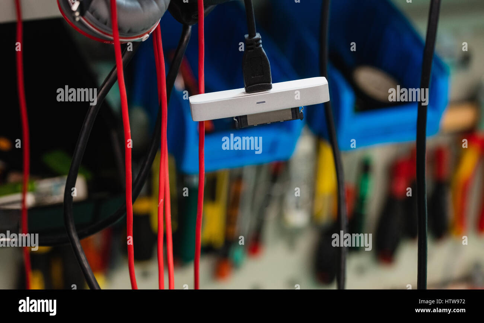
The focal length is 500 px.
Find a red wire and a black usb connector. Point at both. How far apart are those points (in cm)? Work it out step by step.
Red wire: at (163, 168), depth ~ 23.0 cm
Black usb connector: at (256, 66), depth ~ 21.8 cm
Offset across the image ~ 6.2 cm
Depth offset = 23.0 - 21.8 = 1.2 cm
Straight-line distance = sqrt(offset across the image**2 + depth offset**2) = sqrt(6.2**2 + 1.2**2) = 6.3 cm
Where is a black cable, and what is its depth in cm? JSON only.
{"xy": [75, 170], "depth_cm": 23.1}
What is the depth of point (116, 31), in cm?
19.7
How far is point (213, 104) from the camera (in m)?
0.206
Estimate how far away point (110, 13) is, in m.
0.198
